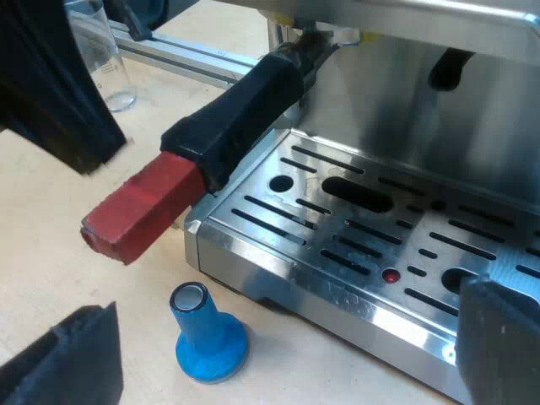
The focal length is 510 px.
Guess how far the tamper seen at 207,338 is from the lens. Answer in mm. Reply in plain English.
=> Depth: 335 mm.
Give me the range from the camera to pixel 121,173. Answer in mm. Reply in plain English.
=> I'd say 523 mm.
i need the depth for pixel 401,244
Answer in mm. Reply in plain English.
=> Looks like 339 mm.
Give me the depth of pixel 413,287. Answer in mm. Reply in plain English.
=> Approximately 314 mm.
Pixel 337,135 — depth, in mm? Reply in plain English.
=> Its depth is about 408 mm.
